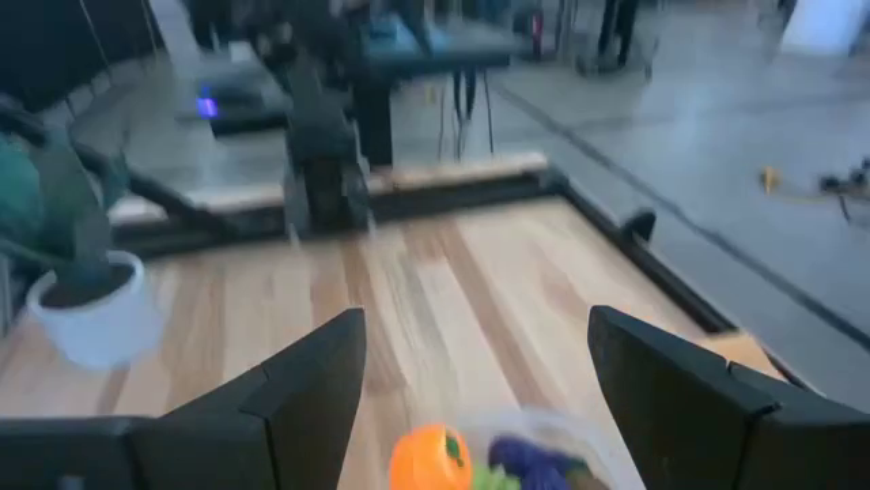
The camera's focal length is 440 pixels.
For alignment with the orange toy fruit, how much vertical motion in the tool frame does the gripper need?
Answer: The up/down offset of the orange toy fruit from the tool axis, in the gripper's own frame, is 162 millimetres down.
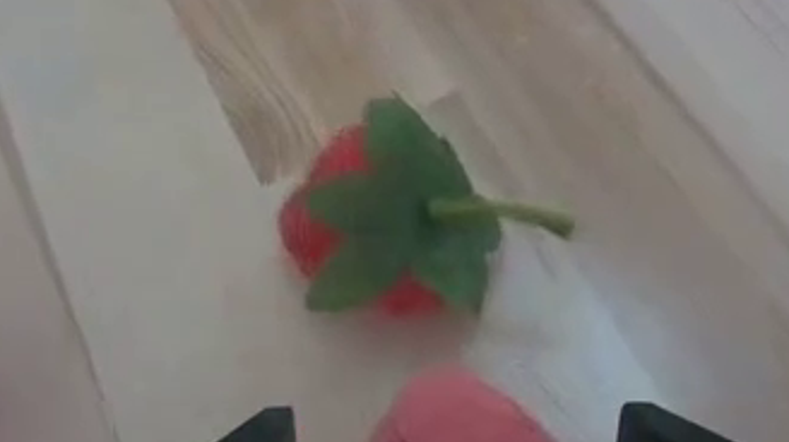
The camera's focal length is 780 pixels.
For alignment with the small red strawberry at (390, 231), how much vertical motion in the tool frame does the gripper need?
Answer: The up/down offset of the small red strawberry at (390, 231) from the tool axis, in the gripper's own frame, is 24 millimetres up.
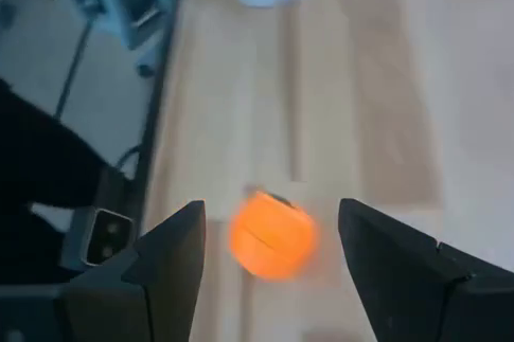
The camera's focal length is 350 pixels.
For alignment with the orange toy fruit, how much vertical motion in the tool frame does the gripper need?
Answer: The up/down offset of the orange toy fruit from the tool axis, in the gripper's own frame, is 55 millimetres down.
